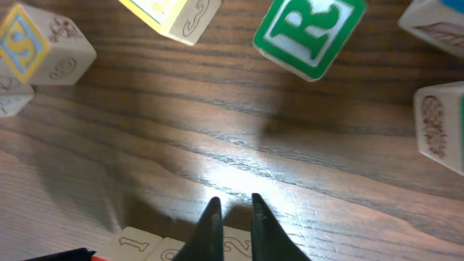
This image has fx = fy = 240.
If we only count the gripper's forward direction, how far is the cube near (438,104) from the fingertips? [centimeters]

1.2 centimeters.

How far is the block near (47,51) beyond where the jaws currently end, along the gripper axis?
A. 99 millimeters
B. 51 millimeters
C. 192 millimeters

B

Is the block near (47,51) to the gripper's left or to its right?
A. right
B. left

B

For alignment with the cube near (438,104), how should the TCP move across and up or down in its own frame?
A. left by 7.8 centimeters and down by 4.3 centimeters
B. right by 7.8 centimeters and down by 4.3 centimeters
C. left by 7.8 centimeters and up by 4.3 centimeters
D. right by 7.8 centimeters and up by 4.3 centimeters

D

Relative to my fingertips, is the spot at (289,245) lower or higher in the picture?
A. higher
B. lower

B

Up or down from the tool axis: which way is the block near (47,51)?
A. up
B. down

A

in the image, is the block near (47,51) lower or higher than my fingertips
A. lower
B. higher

B

